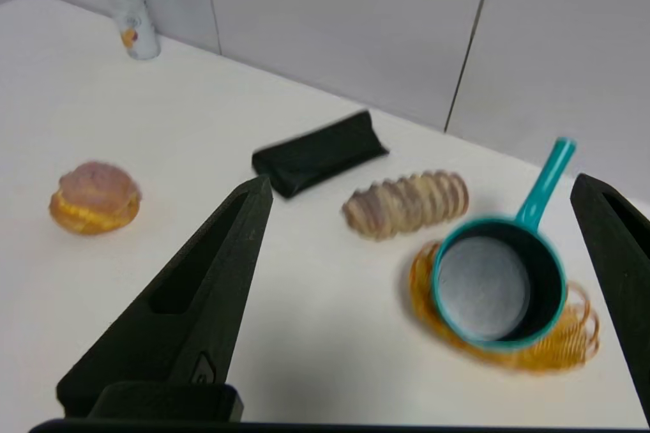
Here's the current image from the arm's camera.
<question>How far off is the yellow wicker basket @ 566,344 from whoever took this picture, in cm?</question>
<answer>37.7</answer>
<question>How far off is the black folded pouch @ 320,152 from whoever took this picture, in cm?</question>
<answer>52.6</answer>
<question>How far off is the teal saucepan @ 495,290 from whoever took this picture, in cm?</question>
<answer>39.0</answer>
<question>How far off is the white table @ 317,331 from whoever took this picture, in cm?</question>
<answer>40.0</answer>
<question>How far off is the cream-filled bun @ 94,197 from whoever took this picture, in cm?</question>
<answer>41.5</answer>
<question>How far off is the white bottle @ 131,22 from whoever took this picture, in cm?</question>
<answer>61.8</answer>
